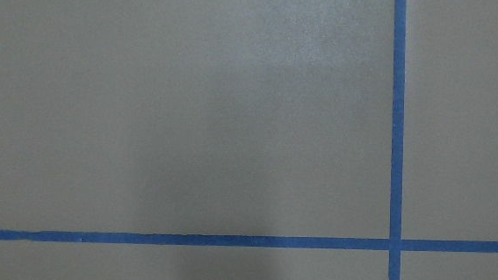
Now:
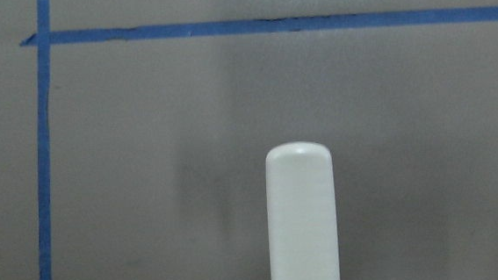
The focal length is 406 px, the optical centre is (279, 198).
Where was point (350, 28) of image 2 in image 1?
[203, 246]
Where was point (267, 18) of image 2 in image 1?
[140, 233]
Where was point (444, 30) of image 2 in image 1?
[273, 253]
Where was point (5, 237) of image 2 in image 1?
out of view
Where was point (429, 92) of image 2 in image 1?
out of view
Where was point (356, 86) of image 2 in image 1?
out of view
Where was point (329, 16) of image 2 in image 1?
[188, 235]
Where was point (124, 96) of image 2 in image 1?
out of view
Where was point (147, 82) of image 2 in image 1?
[46, 276]
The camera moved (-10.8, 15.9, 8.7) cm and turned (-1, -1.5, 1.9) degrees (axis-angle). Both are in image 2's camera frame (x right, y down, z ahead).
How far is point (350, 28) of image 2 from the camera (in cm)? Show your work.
In image 1: (203, 246)
Lens distortion: small
With the camera's turn undone = (203, 246) rotated by (1, 1.5, -1.9) degrees = (216, 241)
Parallax in y = 241 - 28 = 213 px
Pixels from centre = 241 - 198 = 43 px
Depth = (focal length × move down - pixels from centre × move ahead) / parallax = (406 × 15.9 - 43 × 8.7) / 213 = (6455.4 - 374.1) / 213 = 6081.3 / 213 = 28.6 cm
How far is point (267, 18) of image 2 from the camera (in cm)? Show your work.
In image 1: (140, 233)
Lens distortion: small
With the camera's turn undone = (140, 233) rotated by (1, 1.5, -1.9) degrees = (153, 230)
Parallax in y = 230 - 18 = 212 px
Pixels from centre = 230 - 198 = 32 px
Depth = (focal length × move down - pixels from centre × move ahead) / parallax = (406 × 15.9 - 32 × 8.7) / 212 = (6455.4 - 278.4) / 212 = 6177 / 212 = 29.1 cm
